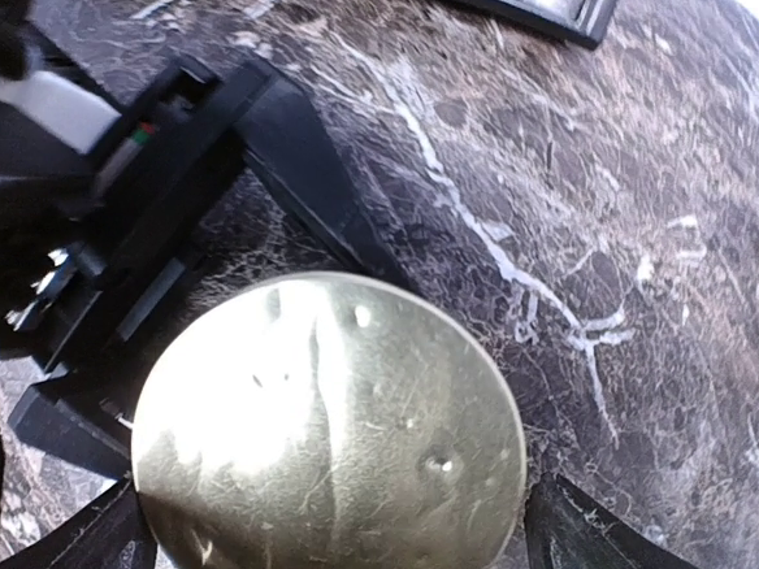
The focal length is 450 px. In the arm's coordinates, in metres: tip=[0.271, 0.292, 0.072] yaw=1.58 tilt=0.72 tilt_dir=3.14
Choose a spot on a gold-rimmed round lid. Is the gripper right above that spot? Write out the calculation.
Gold-rimmed round lid: pixel (328, 430)
Going straight down, the gripper lands at: (341, 504)
Offset right in the picture: about -0.003 m
Offset up in the picture: about 0.019 m
Picture right, in the arm's axes = (cos(yaw), sin(yaw)) = (cos(1.58), sin(1.58)) = (-0.009, 1.000)
Picture up, in the arm's axes = (-sin(yaw), cos(yaw)) = (-1.000, -0.009)
Move = offset right * picture right + offset up * picture up = -0.003 * (-0.009, 1.000) + 0.019 * (-1.000, -0.009) = (-0.019, -0.003) m
New position = tip + move = (0.271, 0.292) + (-0.019, -0.003) = (0.252, 0.289) m
Distance to move = sqrt((-0.019)^2 + (-0.003)^2) = 0.019 m
Lined up (within 0.02 m)? 0.019 < 0.02, so yes
